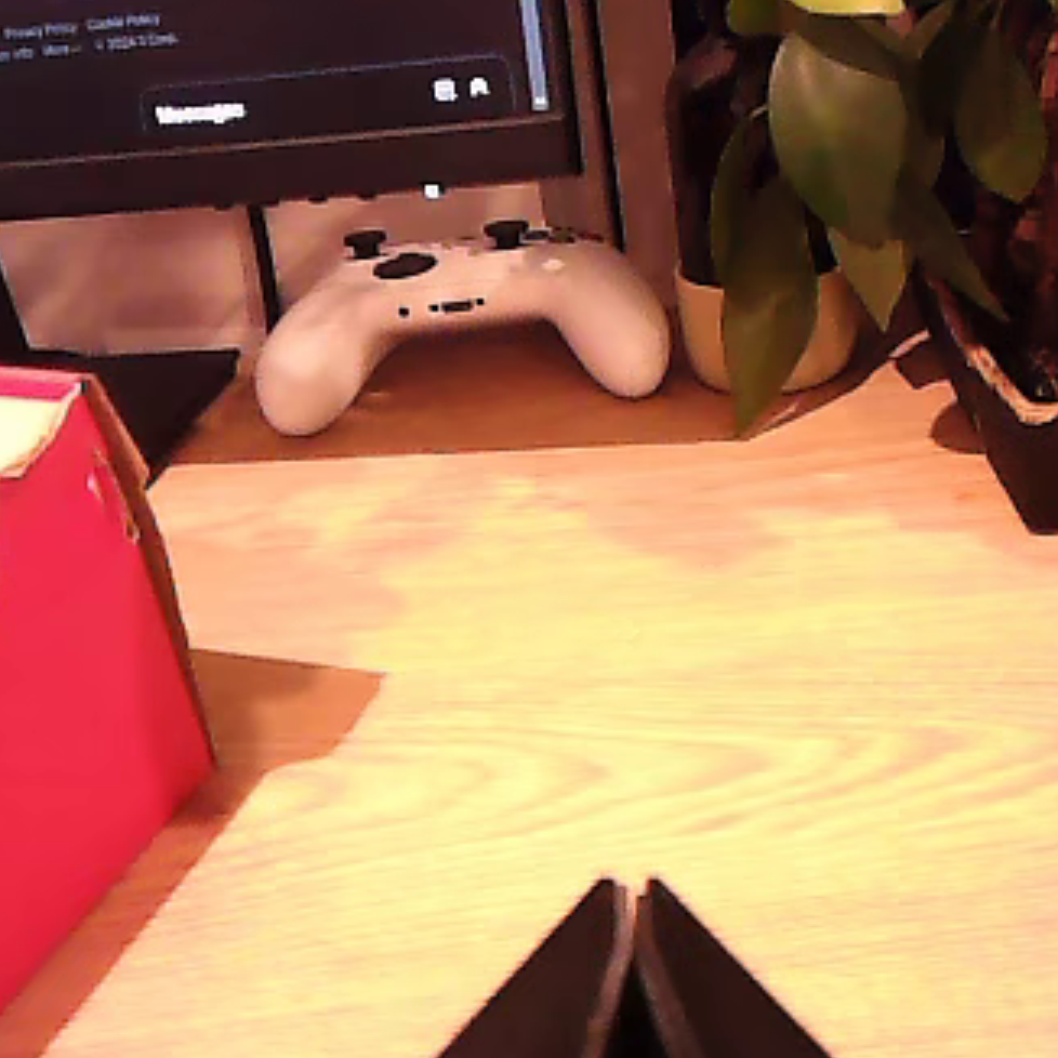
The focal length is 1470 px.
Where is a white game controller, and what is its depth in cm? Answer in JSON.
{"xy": [517, 277], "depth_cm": 56.2}
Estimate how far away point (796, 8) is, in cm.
40.2
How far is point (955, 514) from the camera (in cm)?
45.8
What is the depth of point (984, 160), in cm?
42.2
